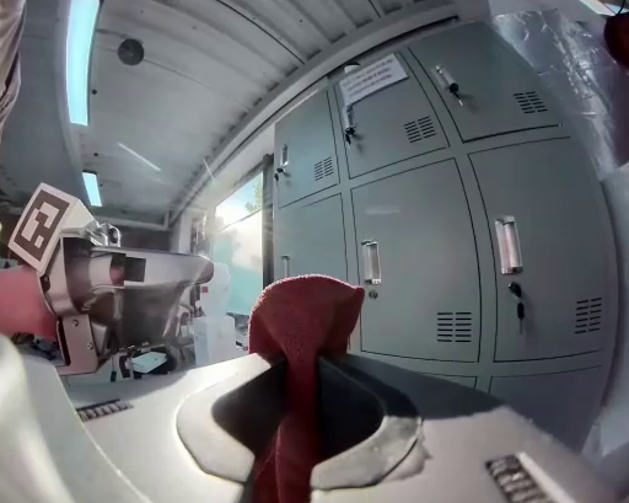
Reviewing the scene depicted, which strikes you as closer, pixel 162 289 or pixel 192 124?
pixel 162 289

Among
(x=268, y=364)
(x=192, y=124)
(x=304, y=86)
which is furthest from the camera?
(x=192, y=124)

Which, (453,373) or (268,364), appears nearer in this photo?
(268,364)

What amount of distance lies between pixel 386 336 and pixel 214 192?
3183 millimetres

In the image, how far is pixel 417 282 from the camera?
36.0 cm

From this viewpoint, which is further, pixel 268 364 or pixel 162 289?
pixel 162 289

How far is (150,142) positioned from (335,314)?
3.085 meters

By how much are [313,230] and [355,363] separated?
47.7 centimetres

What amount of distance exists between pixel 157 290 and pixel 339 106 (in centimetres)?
69.4

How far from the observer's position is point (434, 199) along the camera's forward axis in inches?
13.87

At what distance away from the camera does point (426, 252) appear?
354 millimetres

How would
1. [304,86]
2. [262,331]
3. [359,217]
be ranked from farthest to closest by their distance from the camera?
[304,86] > [359,217] > [262,331]

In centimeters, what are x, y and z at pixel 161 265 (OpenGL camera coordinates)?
(-12.2, -1.0, -12.2)

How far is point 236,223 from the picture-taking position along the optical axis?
2.487 m

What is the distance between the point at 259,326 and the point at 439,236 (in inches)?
14.95

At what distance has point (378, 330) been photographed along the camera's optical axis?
1.303ft

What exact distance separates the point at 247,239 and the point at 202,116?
5.173ft

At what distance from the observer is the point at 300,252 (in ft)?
1.874

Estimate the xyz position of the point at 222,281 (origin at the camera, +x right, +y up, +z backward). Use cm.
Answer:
(-80.9, -26.1, -152.0)

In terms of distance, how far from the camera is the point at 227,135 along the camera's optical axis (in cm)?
198.5

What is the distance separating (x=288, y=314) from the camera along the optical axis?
10.3cm

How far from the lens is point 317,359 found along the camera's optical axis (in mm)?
96

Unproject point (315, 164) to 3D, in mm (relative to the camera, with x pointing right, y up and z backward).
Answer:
(4, 284, -573)
